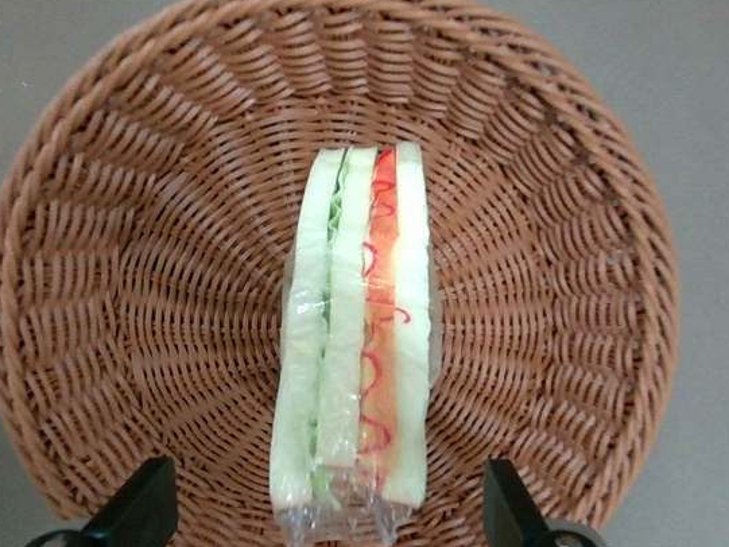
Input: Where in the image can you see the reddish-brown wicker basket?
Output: (113,279)
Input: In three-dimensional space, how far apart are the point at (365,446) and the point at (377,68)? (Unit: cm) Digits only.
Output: 15.8
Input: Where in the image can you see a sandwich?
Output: (356,340)
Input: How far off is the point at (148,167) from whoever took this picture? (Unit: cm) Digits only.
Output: 24.6
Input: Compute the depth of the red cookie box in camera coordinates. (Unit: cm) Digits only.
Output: Not in the image.
